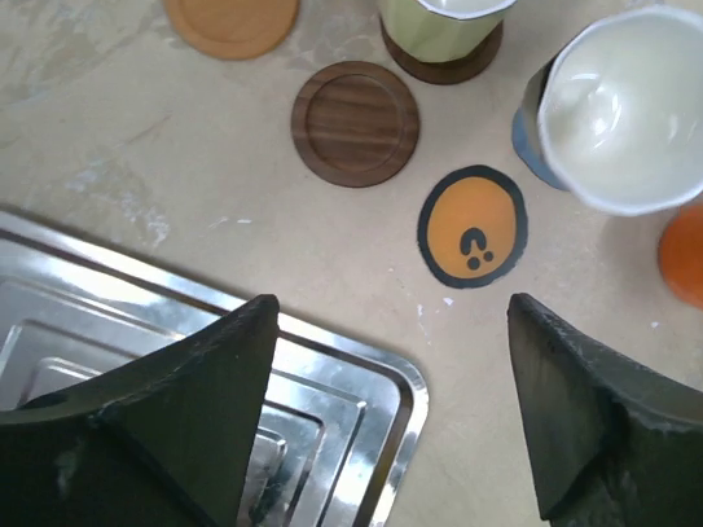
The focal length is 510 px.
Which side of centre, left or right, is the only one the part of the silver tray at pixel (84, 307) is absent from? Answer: right
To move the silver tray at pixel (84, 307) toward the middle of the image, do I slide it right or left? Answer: right
